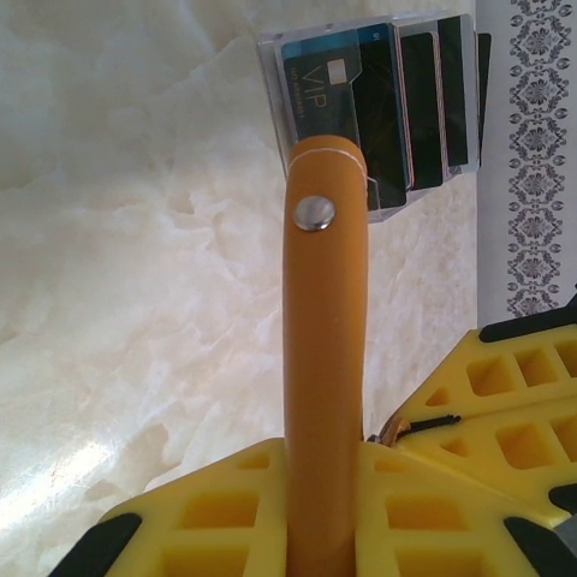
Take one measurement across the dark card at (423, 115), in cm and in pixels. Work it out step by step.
Physical span ≈ 8.4 cm
Endpoints: (418, 34), (429, 188)
Apparent span = √((429 − 418)² + (188 − 34)²) = 154 px
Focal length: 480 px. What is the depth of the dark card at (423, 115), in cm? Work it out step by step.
Depth = focal length × physical span ÷ apparent span = 480 × 8.4 ÷ 154 = 26.2 cm
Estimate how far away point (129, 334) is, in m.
0.18
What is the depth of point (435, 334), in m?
0.53
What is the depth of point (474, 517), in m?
0.07
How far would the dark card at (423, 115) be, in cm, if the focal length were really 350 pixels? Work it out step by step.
Depth = focal length × physical span ÷ apparent span = 350 × 8.4 ÷ 154 = 19.1 cm
